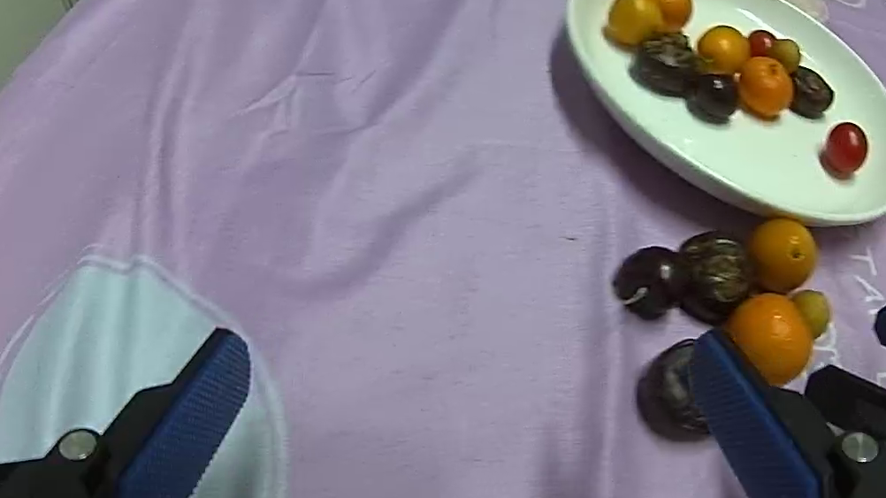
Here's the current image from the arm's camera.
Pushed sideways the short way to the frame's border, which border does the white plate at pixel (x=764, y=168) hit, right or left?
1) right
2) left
1
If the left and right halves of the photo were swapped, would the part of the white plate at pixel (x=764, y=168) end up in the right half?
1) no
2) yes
1
